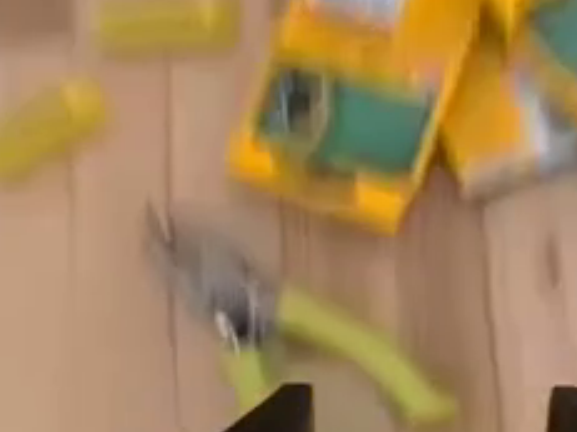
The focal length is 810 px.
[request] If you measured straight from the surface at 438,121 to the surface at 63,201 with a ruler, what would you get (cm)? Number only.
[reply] 15.9
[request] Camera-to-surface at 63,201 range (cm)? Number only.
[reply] 34.5
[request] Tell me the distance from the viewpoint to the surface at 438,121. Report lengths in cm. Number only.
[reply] 29.0
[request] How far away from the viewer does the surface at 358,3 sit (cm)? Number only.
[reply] 30.6
